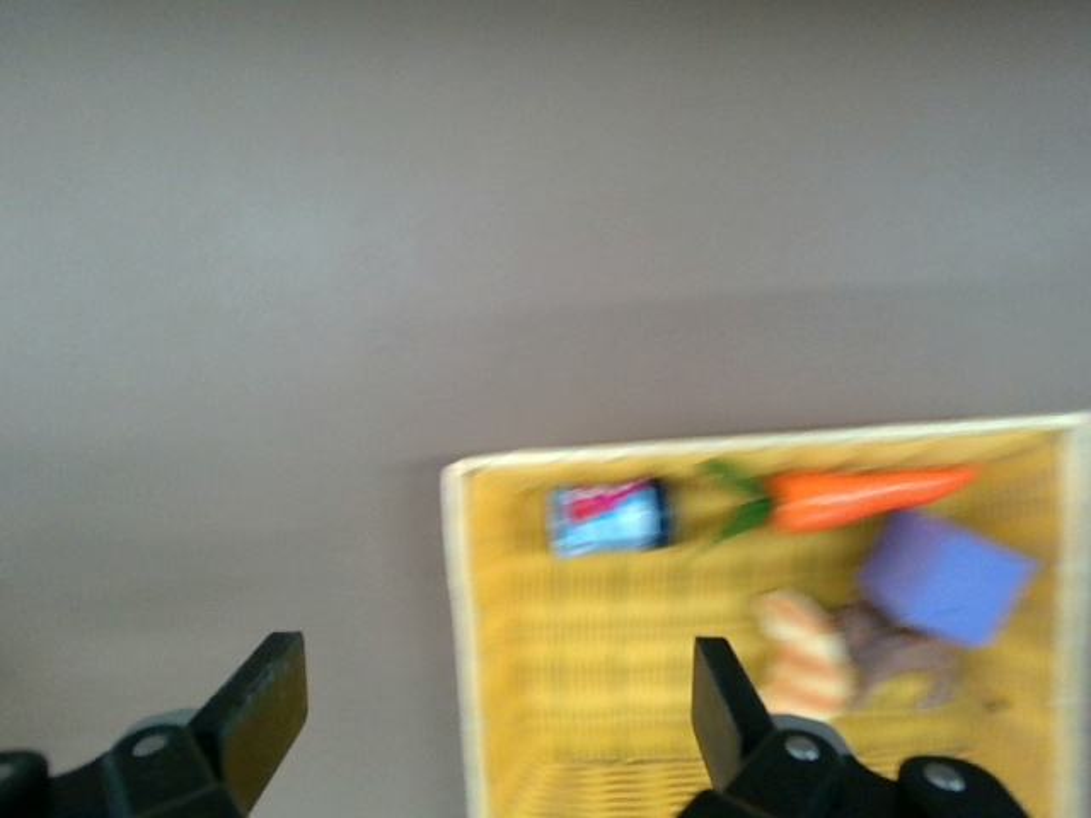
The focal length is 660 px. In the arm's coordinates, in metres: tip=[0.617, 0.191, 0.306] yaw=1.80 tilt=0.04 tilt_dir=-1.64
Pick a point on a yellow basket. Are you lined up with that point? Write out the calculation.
Yellow basket: pixel (510, 680)
Where the gripper would land: (544, 468)
Gap right in the image ≈ -0.029 m
Gap up in the image ≈ -0.163 m
Image right, in the arm's axes = (cos(yaw), sin(yaw)) = (cos(1.80), sin(1.80)) = (-0.227, 0.974)
Image up, in the arm's axes = (-sin(yaw), cos(yaw)) = (-0.974, -0.227)
Move = gap right × image right + gap up × image up = -0.029 × (-0.227, 0.974) + (-0.163) × (-0.974, -0.227) = (0.165, 0.009) m
New position = tip + move = (0.617, 0.191) + (0.165, 0.009) = (0.782, 0.200) m
Length of the move = √(0.165² + 0.009²) = 0.165 m
Lined up (within 0.02 m)? 0.165 ≥ 0.02, so no
